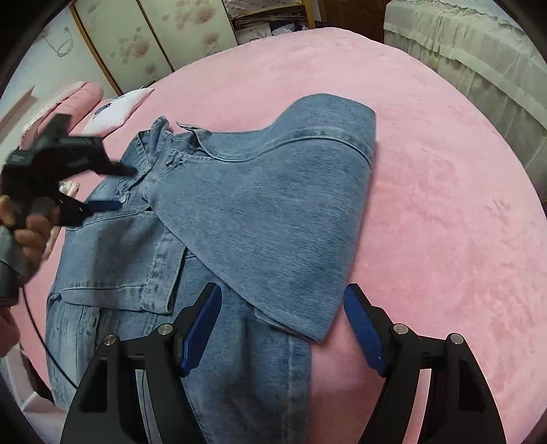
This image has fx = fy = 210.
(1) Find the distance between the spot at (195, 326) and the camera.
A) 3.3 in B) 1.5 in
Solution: A) 3.3 in
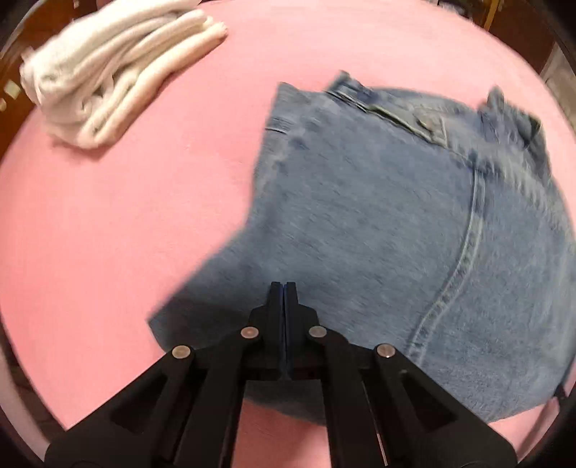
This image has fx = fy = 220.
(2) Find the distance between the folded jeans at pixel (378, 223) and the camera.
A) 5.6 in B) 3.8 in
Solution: A) 5.6 in
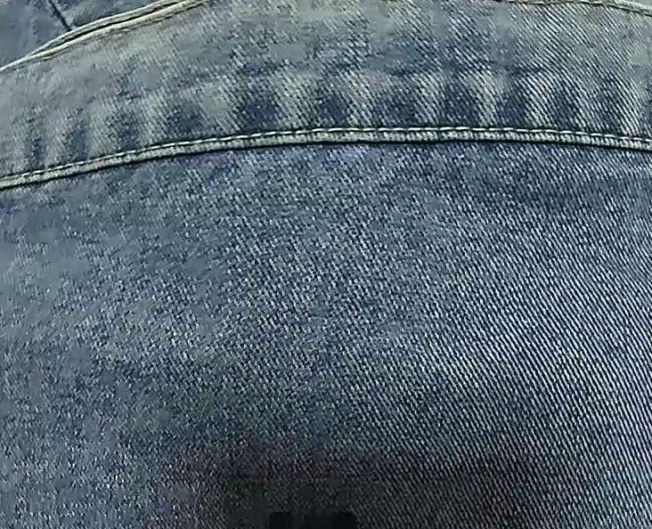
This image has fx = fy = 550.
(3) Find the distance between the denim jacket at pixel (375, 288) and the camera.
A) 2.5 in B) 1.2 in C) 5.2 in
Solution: C) 5.2 in
